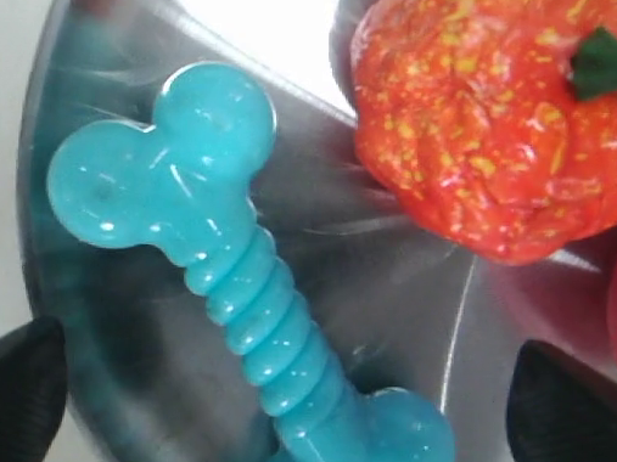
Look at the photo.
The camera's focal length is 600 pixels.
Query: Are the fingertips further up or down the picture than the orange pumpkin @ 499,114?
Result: down
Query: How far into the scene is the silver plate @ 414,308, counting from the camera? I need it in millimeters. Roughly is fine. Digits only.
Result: 183
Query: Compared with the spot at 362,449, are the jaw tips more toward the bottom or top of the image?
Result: top
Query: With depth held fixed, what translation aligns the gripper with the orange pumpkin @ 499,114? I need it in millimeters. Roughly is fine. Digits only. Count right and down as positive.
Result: [44, -51]
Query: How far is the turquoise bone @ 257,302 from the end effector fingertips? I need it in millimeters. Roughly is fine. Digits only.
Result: 36
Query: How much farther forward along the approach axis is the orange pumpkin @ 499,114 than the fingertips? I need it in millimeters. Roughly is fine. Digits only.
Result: 22
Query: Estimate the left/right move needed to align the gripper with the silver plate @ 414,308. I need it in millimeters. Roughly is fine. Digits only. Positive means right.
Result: 40
